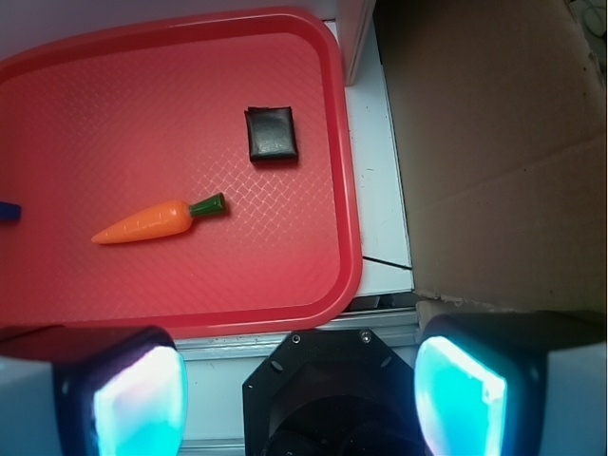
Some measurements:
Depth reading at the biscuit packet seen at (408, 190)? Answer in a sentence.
I'd need a view that shows the biscuit packet, and this one doesn't.
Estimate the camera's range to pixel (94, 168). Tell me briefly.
Pixel (94, 168) appears at a camera distance of 0.297 meters.
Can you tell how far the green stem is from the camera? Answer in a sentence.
The photo places the green stem at a depth of 0.276 meters.
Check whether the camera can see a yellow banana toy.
Nope.
